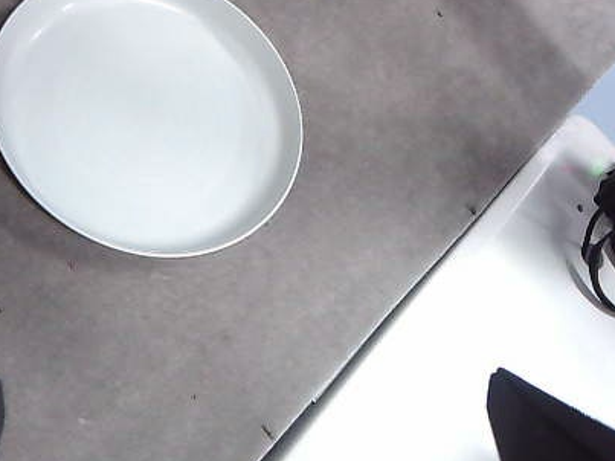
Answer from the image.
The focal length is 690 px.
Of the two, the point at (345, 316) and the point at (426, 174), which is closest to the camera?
The point at (345, 316)
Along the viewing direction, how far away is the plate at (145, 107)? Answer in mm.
Roughly 409 millimetres
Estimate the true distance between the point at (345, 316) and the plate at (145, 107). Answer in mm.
Roughly 176 millimetres
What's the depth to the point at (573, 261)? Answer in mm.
Roughly 527 millimetres
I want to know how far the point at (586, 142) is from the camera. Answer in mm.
Roughly 577 millimetres
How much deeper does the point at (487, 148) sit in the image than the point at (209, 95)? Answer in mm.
Roughly 96 millimetres
